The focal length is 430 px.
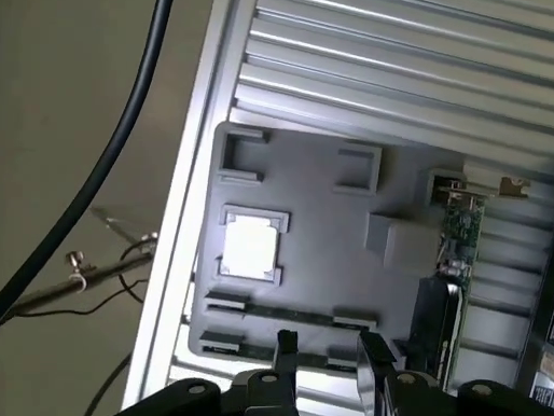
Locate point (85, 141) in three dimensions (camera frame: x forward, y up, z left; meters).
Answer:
(1.270, 0.193, 0.558)

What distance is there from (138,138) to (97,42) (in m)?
0.306

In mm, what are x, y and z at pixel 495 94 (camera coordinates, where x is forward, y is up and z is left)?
(360, 99, -190)

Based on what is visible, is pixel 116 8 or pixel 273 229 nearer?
pixel 273 229

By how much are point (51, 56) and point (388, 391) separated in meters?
1.452

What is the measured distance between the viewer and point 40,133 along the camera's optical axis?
1.285 metres

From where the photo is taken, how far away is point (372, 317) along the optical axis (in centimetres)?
35.9

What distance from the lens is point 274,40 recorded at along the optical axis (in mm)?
378

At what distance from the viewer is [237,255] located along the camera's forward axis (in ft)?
1.177

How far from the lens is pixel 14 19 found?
1.293m

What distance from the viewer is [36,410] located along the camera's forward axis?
1.272 meters

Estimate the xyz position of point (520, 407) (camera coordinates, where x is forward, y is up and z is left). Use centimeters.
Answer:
(8.8, -4.4, -5.3)

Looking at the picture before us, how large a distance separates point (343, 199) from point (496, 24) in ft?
0.662

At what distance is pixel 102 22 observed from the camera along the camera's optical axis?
4.156ft

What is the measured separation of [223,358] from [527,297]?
271 millimetres

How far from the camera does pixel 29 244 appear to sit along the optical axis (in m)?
1.286

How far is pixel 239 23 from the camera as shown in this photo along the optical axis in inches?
14.93

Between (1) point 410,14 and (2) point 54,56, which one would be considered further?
(2) point 54,56

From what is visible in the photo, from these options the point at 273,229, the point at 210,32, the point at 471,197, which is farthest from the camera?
the point at 210,32

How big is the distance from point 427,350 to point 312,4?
11.92 inches

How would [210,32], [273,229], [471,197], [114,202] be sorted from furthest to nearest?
1. [114,202]
2. [210,32]
3. [273,229]
4. [471,197]

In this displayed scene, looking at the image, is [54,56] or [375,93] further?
[54,56]

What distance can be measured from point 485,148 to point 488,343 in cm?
17.3
